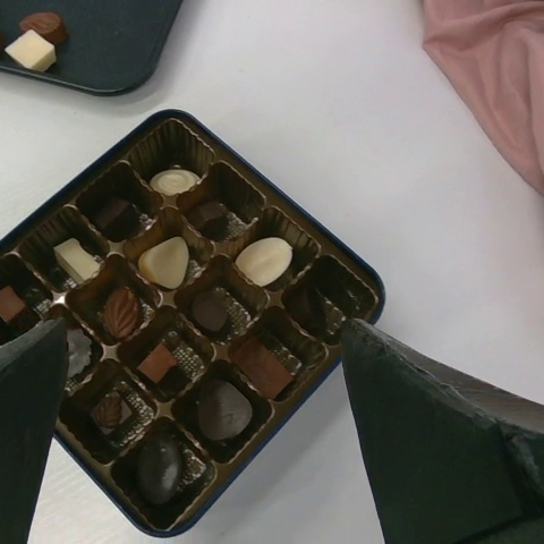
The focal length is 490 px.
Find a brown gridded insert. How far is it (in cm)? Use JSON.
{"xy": [172, 144], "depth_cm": 32.0}
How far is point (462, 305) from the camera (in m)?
0.325
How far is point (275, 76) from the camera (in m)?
0.382
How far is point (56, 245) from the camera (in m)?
0.306
